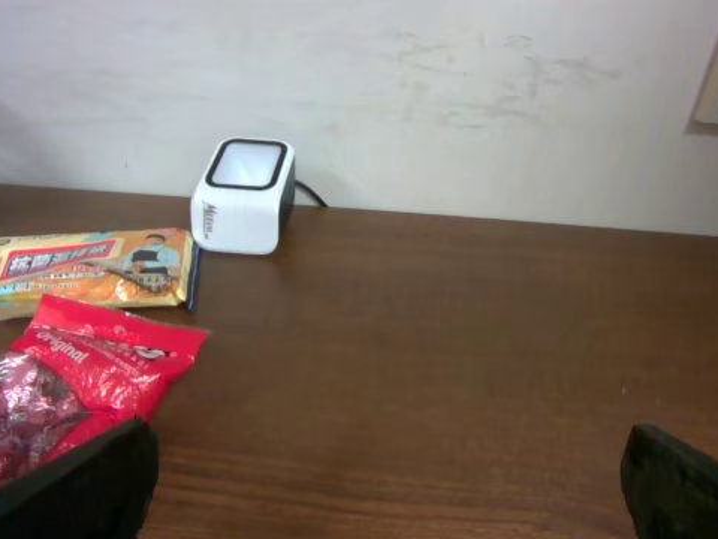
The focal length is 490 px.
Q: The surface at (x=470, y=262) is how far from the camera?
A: It's roughly 51.6 centimetres from the lens.
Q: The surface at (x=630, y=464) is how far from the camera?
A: It's roughly 9.0 centimetres from the lens.
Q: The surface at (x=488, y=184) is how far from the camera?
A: It's roughly 61.9 centimetres from the lens.
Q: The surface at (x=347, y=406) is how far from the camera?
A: It's roughly 33.2 centimetres from the lens.
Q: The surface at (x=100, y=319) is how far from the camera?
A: It's roughly 32.9 centimetres from the lens.
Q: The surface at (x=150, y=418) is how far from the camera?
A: It's roughly 31.8 centimetres from the lens.
